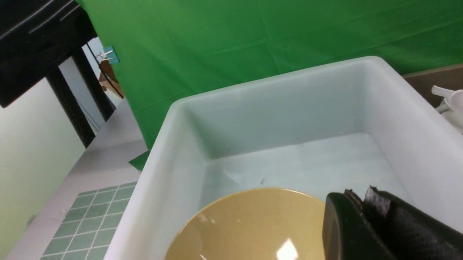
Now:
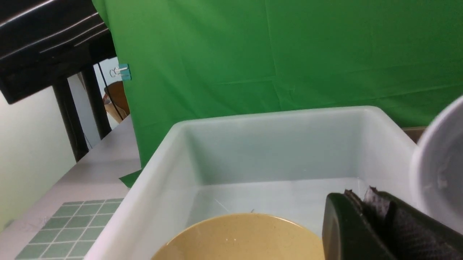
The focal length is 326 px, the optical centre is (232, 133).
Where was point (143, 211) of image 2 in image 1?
[154, 201]
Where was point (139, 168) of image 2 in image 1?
[146, 149]
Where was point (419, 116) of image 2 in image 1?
[423, 59]
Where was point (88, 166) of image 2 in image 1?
[96, 153]
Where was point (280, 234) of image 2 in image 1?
[291, 205]
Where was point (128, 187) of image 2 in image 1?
[139, 170]
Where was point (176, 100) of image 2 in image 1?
[170, 78]
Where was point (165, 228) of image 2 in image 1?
[179, 211]
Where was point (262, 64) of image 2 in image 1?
[252, 28]
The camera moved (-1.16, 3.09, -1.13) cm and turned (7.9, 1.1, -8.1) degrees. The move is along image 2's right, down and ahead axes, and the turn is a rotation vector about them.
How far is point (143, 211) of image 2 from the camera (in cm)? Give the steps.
In image 1: (154, 201)
Lens distortion: small
With the camera's turn undone = (154, 201) rotated by (-7.9, -1.1, 8.1) degrees = (132, 237)
Parallax in y = 237 - 211 = 26 px
Pixels from centre = 237 - 133 = 104 px
Depth = (focal length * move down - pixels from centre * move ahead) / parallax = (326 * 3.09 - 104 * (-1.13)) / 26 = (1007.34 - (-117.52)) / 26 = 1124.86 / 26 = 43.3 cm
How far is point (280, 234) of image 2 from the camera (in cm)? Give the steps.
In image 1: (291, 205)
Lens distortion: small
With the camera's turn undone = (291, 205) rotated by (-7.9, -1.1, 8.1) degrees = (273, 261)
Parallax in y = 261 - 234 = 27 px
Pixels from centre = 261 - 133 = 128 px
Depth = (focal length * move down - pixels from centre * move ahead) / parallax = (326 * 3.09 - 128 * (-1.13)) / 27 = (1007.34 - (-144.64)) / 27 = 1151.98 / 27 = 42.7 cm
